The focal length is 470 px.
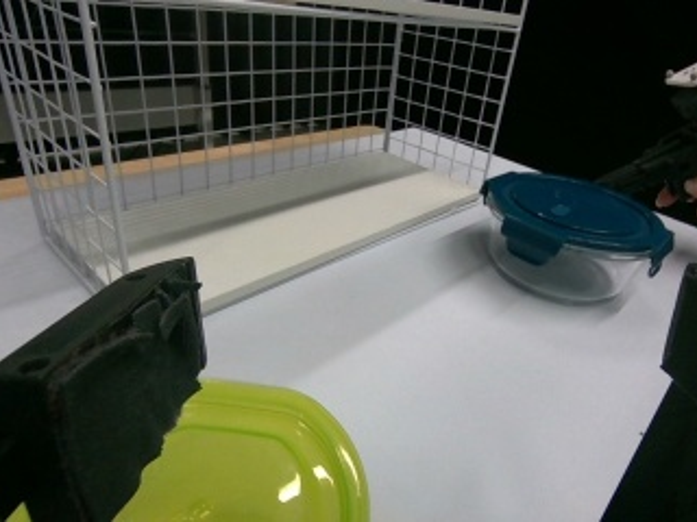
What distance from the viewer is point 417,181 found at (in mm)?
546

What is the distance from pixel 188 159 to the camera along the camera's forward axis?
1.841 ft

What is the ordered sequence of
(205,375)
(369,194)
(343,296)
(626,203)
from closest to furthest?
(205,375) < (343,296) < (626,203) < (369,194)

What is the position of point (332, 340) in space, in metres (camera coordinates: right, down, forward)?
(-0.010, 0.053, 0.316)

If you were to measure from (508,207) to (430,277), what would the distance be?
0.089 meters

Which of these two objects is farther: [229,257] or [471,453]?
[229,257]

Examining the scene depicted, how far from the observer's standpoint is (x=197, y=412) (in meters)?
0.187

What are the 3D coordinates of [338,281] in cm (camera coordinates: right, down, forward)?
(-0.7, 1.6, 37.6)

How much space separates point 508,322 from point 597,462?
0.121m

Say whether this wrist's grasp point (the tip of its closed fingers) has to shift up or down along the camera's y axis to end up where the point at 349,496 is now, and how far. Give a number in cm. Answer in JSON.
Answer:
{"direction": "down", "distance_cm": 7.0}

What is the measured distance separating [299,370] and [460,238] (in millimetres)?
241

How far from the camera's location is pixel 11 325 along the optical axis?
305 mm

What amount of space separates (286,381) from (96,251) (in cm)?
18.4

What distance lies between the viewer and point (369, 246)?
1.399 feet

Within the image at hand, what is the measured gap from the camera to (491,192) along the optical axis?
41.2 cm

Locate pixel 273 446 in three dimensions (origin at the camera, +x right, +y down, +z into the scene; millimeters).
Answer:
(-27, 68, 175)

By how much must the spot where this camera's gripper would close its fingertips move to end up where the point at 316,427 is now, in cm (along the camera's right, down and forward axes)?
(-3.1, 5.5, 6.7)

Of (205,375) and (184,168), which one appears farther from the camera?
(184,168)

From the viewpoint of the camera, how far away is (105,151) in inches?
9.62

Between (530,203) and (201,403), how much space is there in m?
0.322

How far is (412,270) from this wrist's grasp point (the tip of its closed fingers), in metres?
0.291

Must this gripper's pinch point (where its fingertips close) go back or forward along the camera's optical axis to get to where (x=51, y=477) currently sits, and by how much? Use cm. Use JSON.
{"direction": "back", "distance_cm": 5.2}

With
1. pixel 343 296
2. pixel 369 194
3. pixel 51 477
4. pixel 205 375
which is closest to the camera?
pixel 51 477

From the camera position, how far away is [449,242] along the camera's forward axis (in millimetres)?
451

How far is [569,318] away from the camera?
358 mm

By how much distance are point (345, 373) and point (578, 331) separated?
18.5 cm

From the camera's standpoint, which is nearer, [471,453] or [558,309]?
[471,453]
